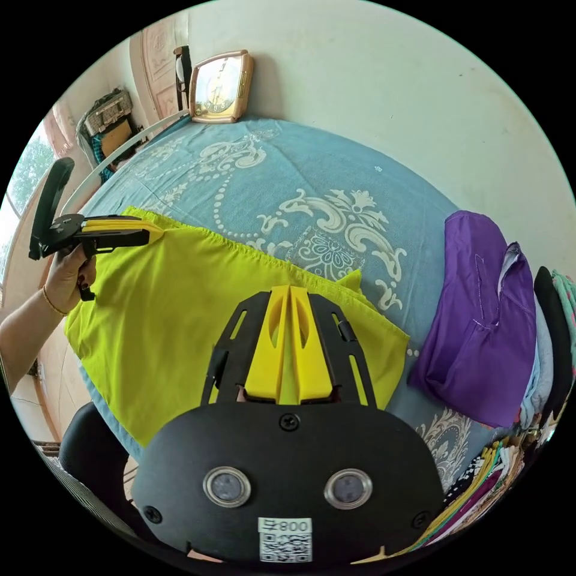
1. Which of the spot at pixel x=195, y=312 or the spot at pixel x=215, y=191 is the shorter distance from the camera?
the spot at pixel x=195, y=312
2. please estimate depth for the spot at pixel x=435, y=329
23.2 cm
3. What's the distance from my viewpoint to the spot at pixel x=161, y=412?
18.7 cm
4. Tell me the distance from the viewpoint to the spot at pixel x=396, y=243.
31.8 cm
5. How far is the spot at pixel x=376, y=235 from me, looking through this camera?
32.1 cm
